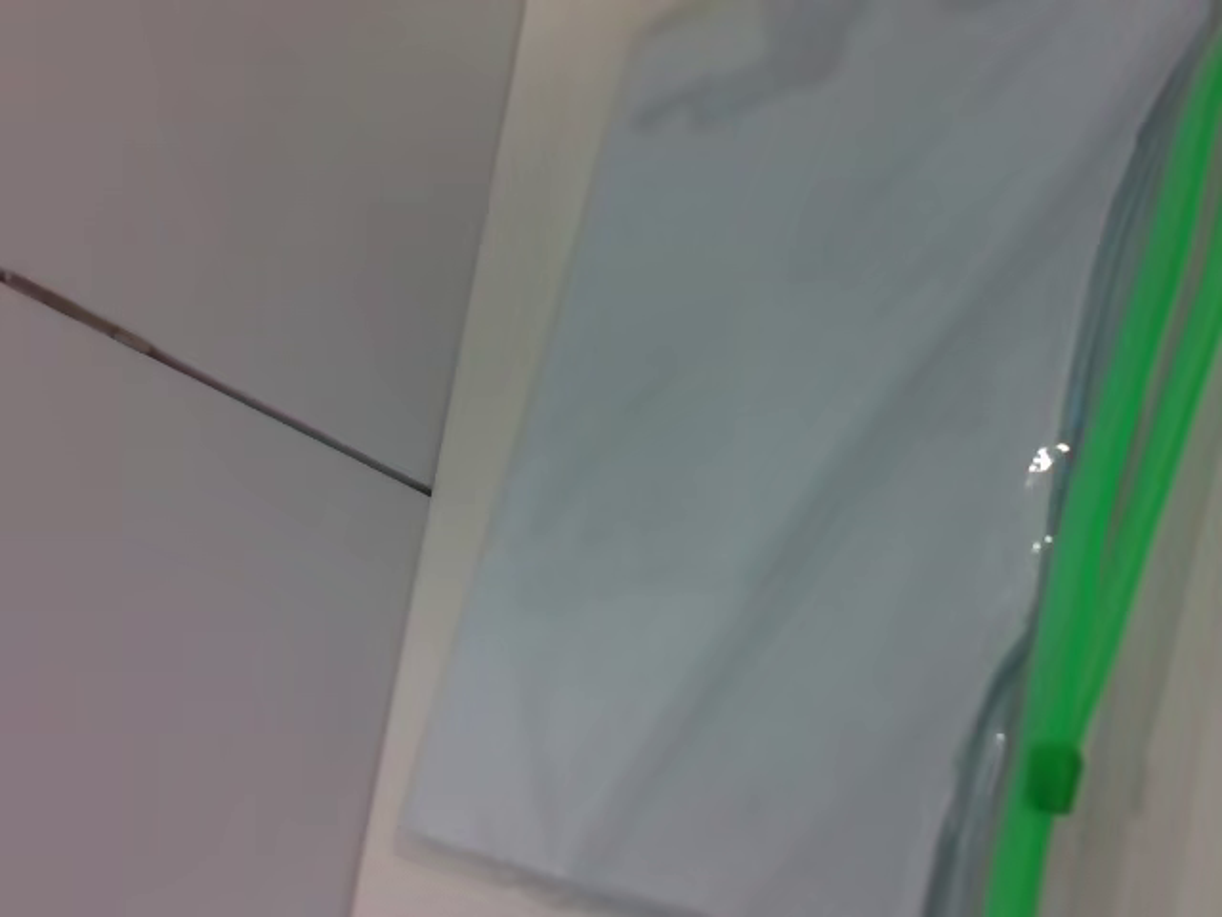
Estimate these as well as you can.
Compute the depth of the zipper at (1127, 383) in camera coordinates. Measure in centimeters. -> 28.0cm or so.
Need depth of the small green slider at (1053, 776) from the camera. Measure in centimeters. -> Somewhere near 25.7cm.
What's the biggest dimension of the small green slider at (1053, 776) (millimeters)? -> That's around 15mm.
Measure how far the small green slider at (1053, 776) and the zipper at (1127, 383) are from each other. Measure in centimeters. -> ~9.5cm
